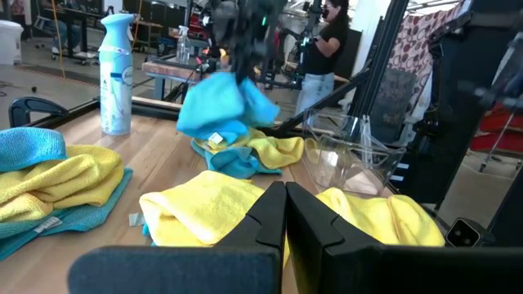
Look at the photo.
Q: On the screen, to get to the yellow towel at <59, 184>, which vertical direction does the cloth at <225, 106> need to take?
A: Down.
Q: Which horizontal direction does the cloth at <225, 106> take toward the yellow towel at <59, 184> in this image, right or left?
A: Left.
Q: Find the light blue towel at <33, 145> in the image. Is the cloth at <225, 106> to the right or left of it?
A: Right.
Q: If a person carried the light blue towel at <33, 145> to the cloth at <225, 106>, would they be moving it farther from the camera or closer to the camera?
A: Farther.
Q: To end up at the yellow towel at <59, 184>, does the cloth at <225, 106> have to move farther from the camera or closer to it?
A: Closer.
